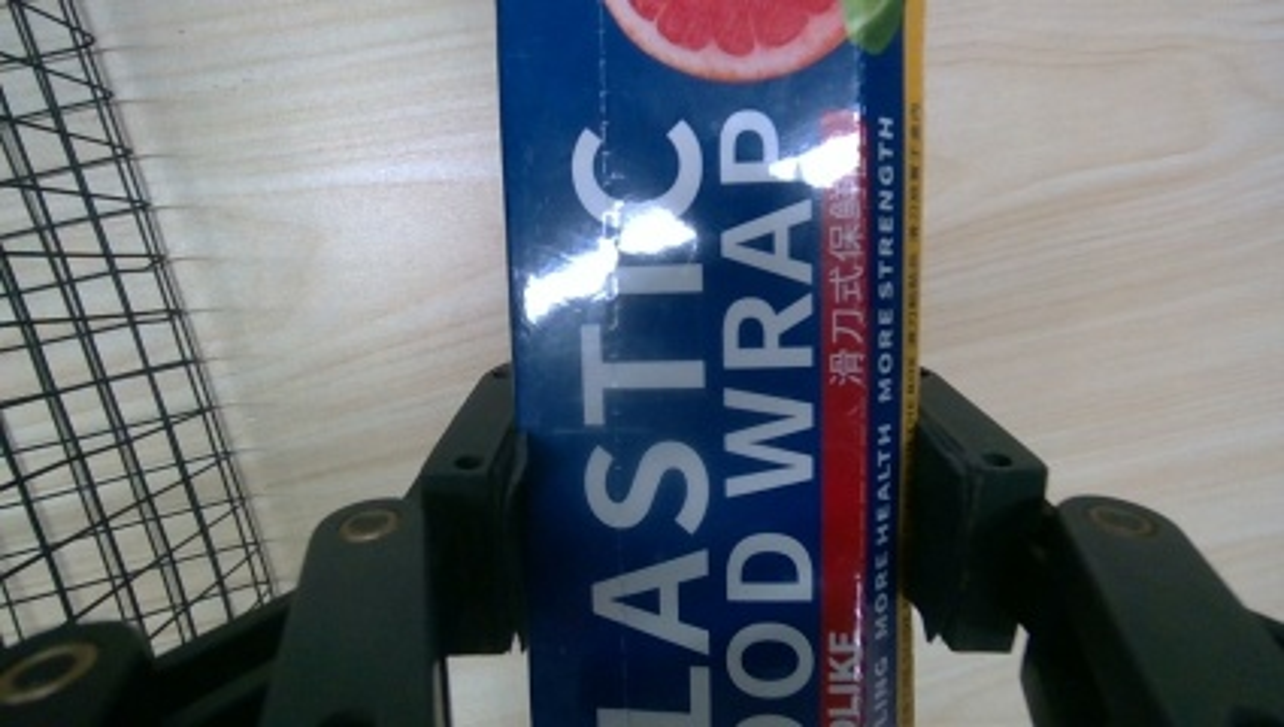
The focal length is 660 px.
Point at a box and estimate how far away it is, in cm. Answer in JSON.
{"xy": [716, 125], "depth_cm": 7.5}
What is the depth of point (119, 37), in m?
0.155
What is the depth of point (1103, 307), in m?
0.191
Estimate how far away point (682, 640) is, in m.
0.080
